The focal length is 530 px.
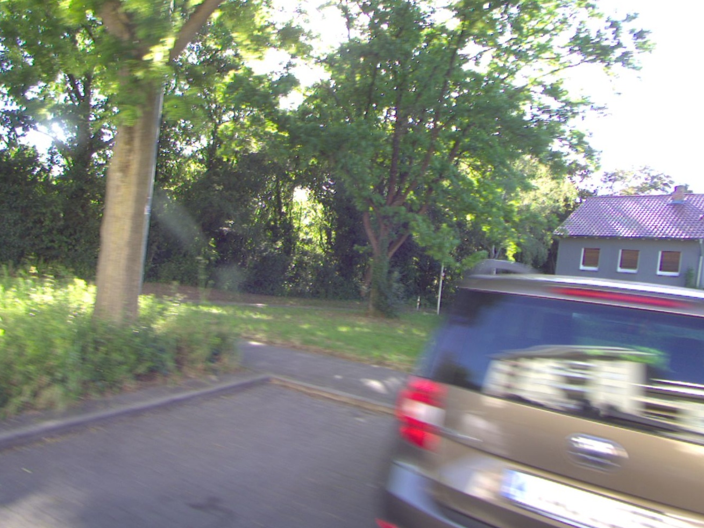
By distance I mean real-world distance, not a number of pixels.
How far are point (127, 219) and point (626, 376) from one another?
223 inches

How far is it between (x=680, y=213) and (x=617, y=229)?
3649mm

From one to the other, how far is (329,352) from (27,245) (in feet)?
39.8

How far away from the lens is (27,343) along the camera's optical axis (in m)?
4.64

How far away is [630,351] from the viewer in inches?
77.1

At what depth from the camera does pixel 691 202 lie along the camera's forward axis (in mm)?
36853

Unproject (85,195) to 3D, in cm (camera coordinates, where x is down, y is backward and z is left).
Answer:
(-242, -1851, 974)

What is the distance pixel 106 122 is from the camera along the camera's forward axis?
18.5ft

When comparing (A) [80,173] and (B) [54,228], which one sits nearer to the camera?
(B) [54,228]

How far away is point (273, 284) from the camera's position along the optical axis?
26.0m

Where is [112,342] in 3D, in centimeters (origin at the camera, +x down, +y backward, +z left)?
(80, -534, 254)

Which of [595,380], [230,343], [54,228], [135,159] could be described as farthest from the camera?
[54,228]

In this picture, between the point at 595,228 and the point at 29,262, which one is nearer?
the point at 29,262

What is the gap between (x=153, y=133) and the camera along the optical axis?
6.44 metres

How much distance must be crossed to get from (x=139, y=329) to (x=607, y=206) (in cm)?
3973

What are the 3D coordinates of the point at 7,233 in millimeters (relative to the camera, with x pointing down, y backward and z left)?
(-929, -15421, 10679)

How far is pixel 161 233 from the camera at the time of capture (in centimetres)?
1961

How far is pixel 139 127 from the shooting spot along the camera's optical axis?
621 cm

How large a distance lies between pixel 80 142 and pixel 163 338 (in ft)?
54.8

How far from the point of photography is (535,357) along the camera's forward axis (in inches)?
83.3

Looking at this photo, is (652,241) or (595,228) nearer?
(652,241)

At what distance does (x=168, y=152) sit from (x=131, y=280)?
22.0 m

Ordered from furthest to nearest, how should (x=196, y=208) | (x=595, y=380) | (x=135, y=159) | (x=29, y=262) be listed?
1. (x=196, y=208)
2. (x=29, y=262)
3. (x=135, y=159)
4. (x=595, y=380)
